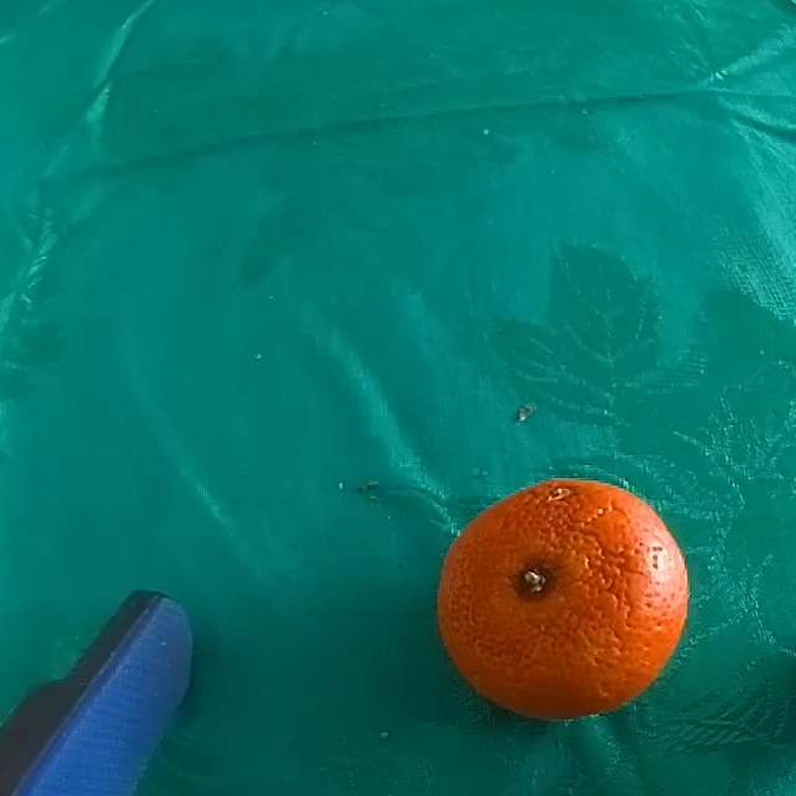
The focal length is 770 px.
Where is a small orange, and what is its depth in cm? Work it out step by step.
Location: (563, 597)
Opposite edges: (450, 657), (677, 544)
Size in pixels = √((677 − 450)² + (657 − 544)²) = 254 px
Actual size ≈ 3.3 cm
Distance = focal length × actual size ÷ size in pixels = 770 × 3.3 ÷ 254 = 10.0 cm
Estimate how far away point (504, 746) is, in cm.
10.3
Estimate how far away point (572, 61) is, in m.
0.208
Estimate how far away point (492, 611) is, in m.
0.094
